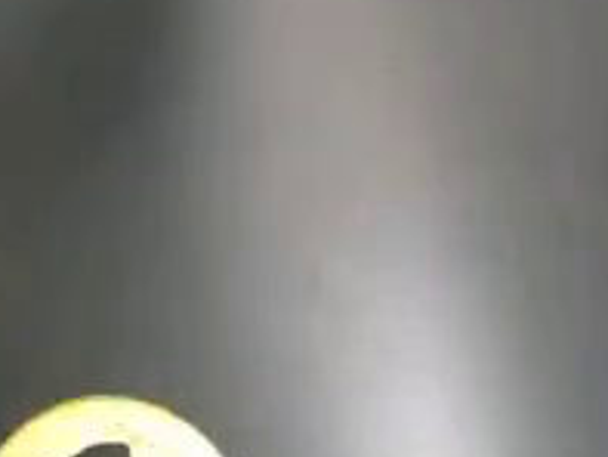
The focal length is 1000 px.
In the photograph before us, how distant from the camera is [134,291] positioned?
0.974 feet

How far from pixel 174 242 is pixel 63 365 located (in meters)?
0.050

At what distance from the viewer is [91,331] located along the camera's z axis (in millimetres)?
291

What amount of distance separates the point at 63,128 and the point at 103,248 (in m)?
0.042

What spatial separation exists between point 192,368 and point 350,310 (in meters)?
0.050

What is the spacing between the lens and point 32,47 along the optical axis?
32.4 centimetres

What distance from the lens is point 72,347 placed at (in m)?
0.289

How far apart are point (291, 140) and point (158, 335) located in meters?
0.075

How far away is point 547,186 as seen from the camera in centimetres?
32.1

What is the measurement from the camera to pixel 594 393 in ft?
0.972

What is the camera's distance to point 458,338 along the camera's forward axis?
29.9cm

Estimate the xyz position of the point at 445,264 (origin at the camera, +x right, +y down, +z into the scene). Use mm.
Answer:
(43, 11, 308)

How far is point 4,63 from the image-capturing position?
0.322 meters

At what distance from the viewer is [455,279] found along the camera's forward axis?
306 millimetres

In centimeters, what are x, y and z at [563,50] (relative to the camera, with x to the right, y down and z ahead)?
(8.6, -5.8, 34.0)

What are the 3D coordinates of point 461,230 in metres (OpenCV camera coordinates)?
(0.049, 0.001, 0.312)
